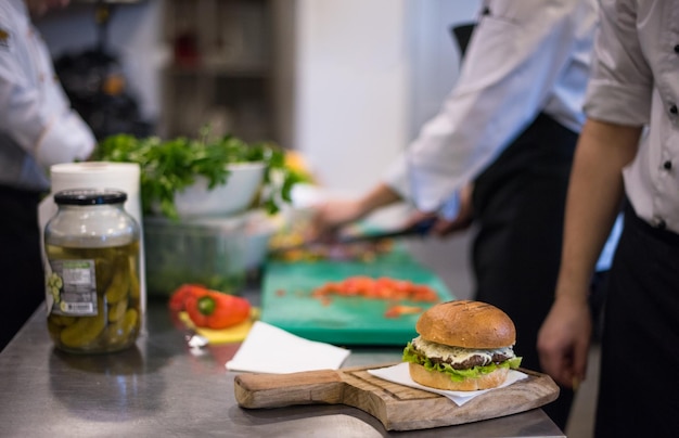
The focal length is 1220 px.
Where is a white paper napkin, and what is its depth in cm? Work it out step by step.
Location: (453, 396)
Opposite edges: (368, 371), (527, 376)
Span in the image = √((527 − 368)² + (376 − 371)²) = 159 px
Real span ≈ 19.3 cm
Depth = focal length × real span / span in the image = 1220 × 19.3 / 159 = 148.1 cm
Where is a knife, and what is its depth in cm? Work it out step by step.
Location: (367, 236)
Opposite edges: (269, 252), (432, 226)
Span in the image = √((432 − 269)² + (252 − 226)²) = 165 px
Real span ≈ 33.2 cm
Depth = focal length × real span / span in the image = 1220 × 33.2 / 165 = 245.5 cm
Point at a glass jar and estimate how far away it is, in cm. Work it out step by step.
Location: (92, 272)
Opposite edges: (90, 190), (94, 350)
Span in the image = √((94 − 90)² + (350 − 190)²) = 160 px
Real span ≈ 21.1 cm
Depth = focal length × real span / span in the image = 1220 × 21.1 / 160 = 160.9 cm
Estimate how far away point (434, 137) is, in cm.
206.1
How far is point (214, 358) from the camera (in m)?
1.647
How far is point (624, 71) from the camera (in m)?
1.712
